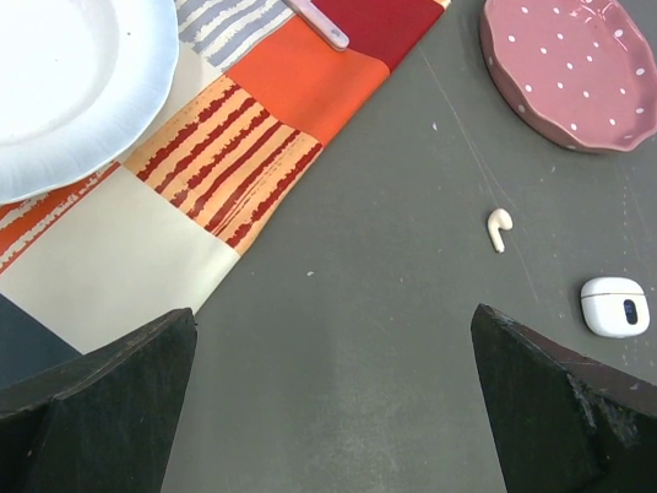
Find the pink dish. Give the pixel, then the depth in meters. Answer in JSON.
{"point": [573, 57], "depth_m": 0.439}
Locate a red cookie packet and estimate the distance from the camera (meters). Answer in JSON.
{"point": null, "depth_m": null}
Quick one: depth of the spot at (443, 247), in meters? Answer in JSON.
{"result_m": 0.337}
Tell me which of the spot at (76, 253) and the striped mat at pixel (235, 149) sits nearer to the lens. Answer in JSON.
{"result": "spot at (76, 253)"}
